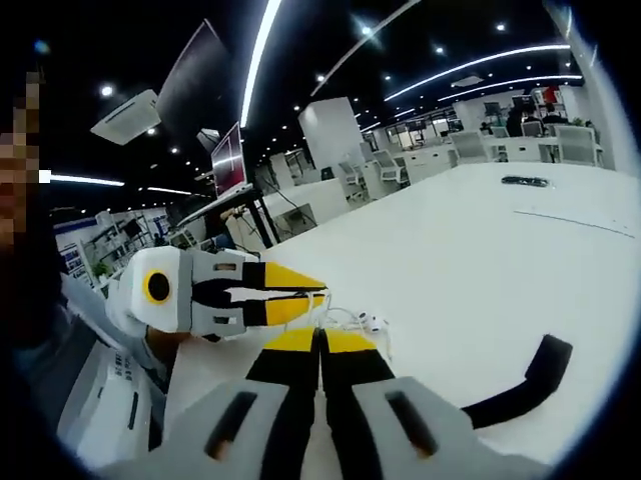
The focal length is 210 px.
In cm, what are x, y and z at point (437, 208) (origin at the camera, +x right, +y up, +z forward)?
(25.8, 6.6, 41.2)

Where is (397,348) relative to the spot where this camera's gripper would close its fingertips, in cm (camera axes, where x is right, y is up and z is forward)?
(5.3, -3.7, 2.4)

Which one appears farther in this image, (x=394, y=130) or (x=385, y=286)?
(x=394, y=130)

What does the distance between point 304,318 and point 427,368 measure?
0.149 m

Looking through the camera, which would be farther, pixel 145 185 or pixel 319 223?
pixel 145 185

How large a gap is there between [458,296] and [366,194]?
4113 mm

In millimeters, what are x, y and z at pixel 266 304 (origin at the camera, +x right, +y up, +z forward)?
(-42, -53, 161)

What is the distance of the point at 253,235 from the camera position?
187.6cm

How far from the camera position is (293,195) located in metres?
2.003

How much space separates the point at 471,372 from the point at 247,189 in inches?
28.61

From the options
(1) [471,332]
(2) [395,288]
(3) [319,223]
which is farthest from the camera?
(3) [319,223]

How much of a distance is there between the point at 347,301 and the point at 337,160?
4.475 m

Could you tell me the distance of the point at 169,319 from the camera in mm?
113

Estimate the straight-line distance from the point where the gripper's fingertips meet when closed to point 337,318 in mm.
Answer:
93

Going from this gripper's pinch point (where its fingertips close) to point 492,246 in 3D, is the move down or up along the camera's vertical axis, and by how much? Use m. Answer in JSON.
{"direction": "up", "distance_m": 0.045}

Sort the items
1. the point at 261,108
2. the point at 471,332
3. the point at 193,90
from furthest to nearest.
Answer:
the point at 261,108
the point at 193,90
the point at 471,332

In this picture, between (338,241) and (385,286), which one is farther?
(338,241)

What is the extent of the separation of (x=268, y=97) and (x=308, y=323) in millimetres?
4531

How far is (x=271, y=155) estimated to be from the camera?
5.663 meters

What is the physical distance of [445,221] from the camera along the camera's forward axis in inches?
13.35

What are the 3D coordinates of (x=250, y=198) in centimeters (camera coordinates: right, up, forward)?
(-28.2, 16.4, 82.8)

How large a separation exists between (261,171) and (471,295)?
6.060 metres

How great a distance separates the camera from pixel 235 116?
12.065ft

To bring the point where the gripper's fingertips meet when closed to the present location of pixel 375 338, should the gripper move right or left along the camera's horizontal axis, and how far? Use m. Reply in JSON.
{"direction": "right", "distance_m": 0.039}

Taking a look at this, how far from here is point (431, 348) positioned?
0.447 ft

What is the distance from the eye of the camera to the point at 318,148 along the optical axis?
177.73 inches

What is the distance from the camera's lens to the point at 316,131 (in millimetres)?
4332
